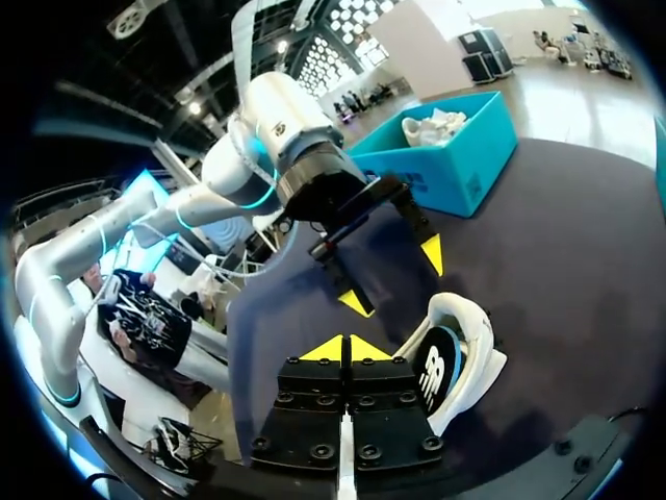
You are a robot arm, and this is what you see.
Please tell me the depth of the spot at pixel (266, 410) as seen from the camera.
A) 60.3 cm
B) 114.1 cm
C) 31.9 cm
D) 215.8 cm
C
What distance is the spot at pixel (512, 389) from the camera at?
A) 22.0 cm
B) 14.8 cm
B
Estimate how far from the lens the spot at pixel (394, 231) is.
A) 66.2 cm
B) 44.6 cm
B
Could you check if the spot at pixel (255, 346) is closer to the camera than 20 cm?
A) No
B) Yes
A
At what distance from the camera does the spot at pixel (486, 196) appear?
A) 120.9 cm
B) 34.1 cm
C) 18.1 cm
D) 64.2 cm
B
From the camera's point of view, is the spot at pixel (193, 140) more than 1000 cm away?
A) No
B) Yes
A
